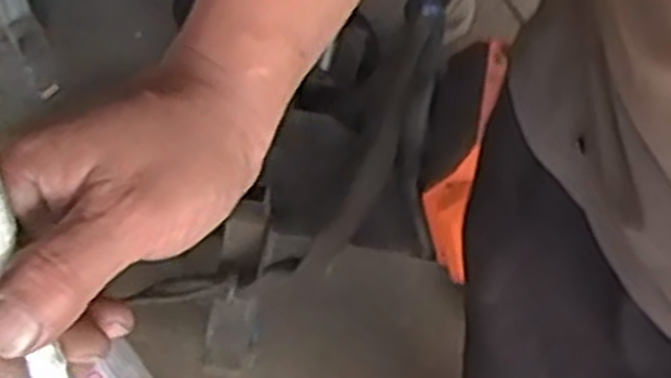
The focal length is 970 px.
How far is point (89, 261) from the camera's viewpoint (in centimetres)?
31.4

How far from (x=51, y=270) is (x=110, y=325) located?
0.055 m

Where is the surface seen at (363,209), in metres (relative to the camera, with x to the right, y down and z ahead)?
(0.034, 0.025, 1.153)

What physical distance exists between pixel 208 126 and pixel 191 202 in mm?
28

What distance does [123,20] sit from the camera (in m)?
1.687

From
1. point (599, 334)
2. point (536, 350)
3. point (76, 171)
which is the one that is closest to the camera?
point (76, 171)

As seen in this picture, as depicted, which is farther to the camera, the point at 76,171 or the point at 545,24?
the point at 545,24

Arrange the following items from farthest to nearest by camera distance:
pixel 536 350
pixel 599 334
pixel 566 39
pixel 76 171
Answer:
1. pixel 536 350
2. pixel 599 334
3. pixel 566 39
4. pixel 76 171

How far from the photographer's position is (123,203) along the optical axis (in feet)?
1.050

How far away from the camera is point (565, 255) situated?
0.599m

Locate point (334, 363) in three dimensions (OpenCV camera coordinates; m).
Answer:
(-0.002, 0.245, 1.346)

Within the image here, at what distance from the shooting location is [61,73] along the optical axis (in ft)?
5.431

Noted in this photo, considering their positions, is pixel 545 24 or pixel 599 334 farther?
pixel 599 334

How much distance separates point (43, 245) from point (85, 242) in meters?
0.013

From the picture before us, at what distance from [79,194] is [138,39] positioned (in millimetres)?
1408

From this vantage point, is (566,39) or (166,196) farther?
(566,39)

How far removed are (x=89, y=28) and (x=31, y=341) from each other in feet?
4.801

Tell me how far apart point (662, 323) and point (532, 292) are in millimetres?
151

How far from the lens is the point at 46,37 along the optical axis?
1.668 metres

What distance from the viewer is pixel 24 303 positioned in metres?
0.310

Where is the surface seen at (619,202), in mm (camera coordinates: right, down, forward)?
(135, 6, 453)

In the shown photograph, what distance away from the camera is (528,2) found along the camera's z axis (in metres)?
1.759

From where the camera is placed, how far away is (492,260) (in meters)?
0.651
